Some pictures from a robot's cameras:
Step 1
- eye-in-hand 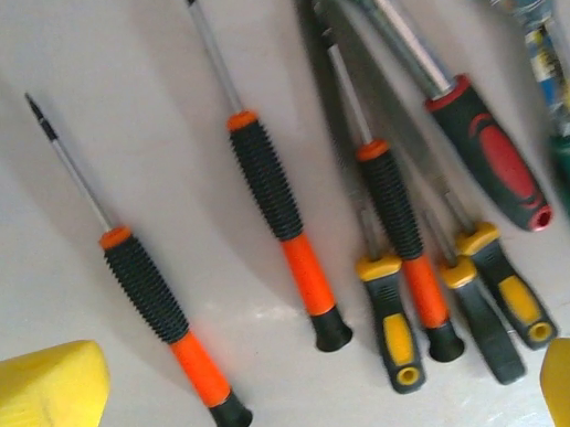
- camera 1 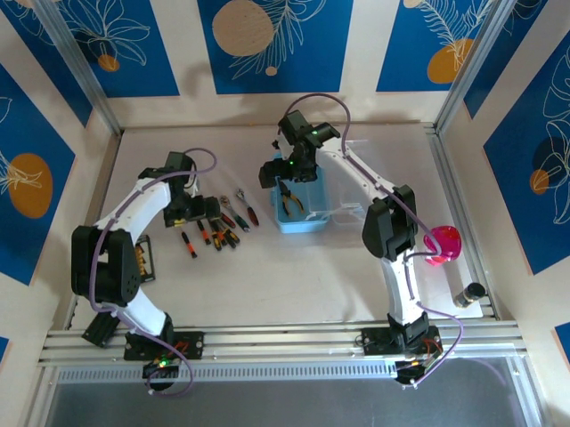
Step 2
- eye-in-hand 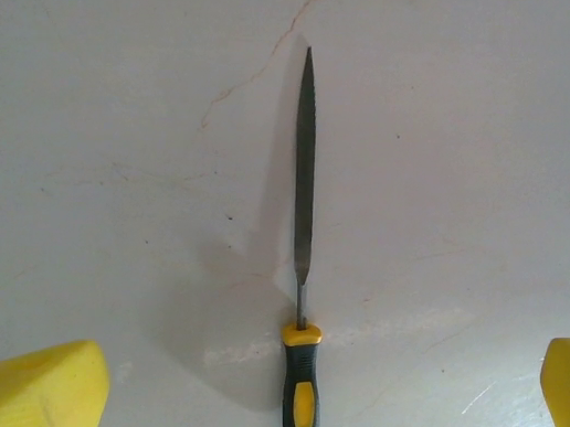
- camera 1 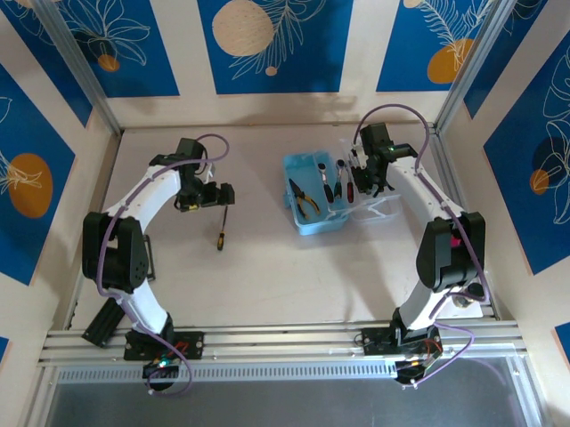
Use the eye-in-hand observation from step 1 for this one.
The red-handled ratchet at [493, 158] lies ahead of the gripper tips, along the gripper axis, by 7 centimeters.
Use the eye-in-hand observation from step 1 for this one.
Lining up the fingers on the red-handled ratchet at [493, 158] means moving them 6 centimeters right and 2 centimeters up.
